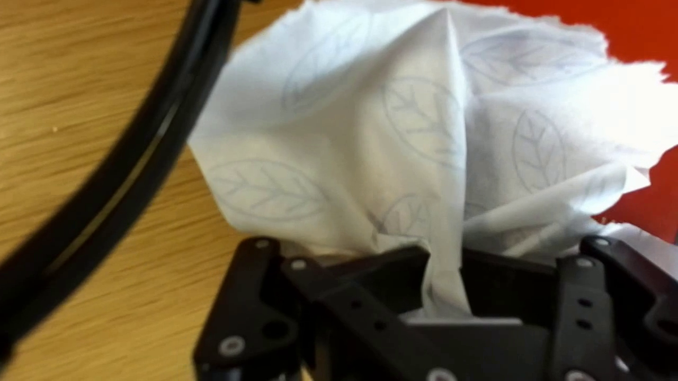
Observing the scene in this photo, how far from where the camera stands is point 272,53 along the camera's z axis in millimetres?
136

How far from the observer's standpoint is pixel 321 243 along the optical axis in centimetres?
14.3

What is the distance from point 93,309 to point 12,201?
0.055 m

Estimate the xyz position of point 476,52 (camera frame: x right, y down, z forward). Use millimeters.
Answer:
(51, -53, 147)

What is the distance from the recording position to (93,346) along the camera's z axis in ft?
0.554

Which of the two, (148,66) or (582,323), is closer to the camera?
(582,323)

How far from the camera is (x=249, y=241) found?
0.130 meters

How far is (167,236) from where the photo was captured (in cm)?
17.0

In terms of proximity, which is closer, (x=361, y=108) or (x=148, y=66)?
(x=361, y=108)

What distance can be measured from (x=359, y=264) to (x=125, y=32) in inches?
5.33

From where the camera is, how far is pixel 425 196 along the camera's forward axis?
136mm

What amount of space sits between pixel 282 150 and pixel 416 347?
0.088m

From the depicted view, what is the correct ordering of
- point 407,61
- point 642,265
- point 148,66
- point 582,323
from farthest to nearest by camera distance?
point 148,66, point 407,61, point 642,265, point 582,323

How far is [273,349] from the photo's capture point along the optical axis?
0.270ft

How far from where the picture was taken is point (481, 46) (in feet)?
0.480

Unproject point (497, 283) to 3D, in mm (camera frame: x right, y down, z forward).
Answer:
(50, 30, 125)

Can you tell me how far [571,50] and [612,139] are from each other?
36 mm

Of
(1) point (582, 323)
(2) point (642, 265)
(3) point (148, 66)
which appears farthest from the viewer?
(3) point (148, 66)

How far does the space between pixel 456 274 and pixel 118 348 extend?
0.487 feet

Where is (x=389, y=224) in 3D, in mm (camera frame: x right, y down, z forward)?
(17, 12, 142)

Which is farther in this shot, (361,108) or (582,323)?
(361,108)

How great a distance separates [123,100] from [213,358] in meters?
0.128

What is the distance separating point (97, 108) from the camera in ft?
0.529
